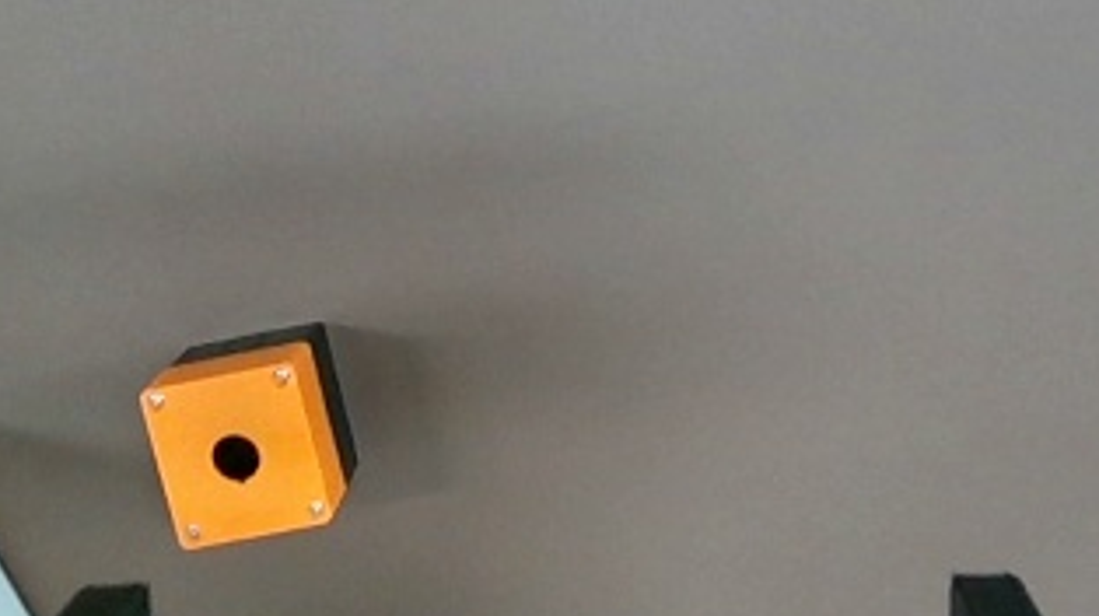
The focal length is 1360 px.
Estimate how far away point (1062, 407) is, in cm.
67.2
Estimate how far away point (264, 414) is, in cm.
60.2
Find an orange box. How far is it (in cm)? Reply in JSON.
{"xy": [250, 421], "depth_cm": 60.3}
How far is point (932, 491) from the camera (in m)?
0.678
